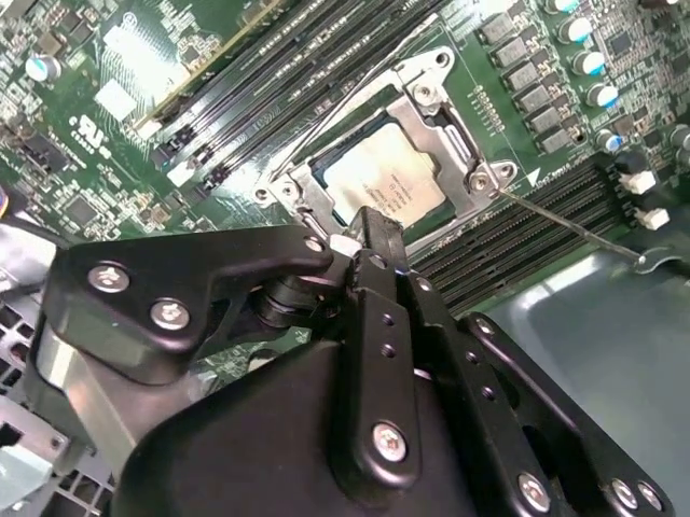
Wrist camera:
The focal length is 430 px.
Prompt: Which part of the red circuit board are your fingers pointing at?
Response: The circuit board is green, not red.

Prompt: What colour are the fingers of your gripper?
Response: Black

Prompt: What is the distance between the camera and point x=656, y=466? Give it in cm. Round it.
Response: From where the picture was taken, point x=656, y=466 is about 14 centimetres away.

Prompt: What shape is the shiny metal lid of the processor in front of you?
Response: It is roughly square, with small notches along its edges.

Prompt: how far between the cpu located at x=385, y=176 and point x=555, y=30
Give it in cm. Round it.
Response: The actual distance between the cpu located at x=385, y=176 and point x=555, y=30 is close to 9 centimetres.

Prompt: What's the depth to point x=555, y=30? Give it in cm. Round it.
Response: Point x=555, y=30 appears at a camera distance of 16 centimetres.

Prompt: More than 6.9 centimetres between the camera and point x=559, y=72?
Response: yes

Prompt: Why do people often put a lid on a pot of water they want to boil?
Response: The lid keeps heat in, so the water boils sooner.

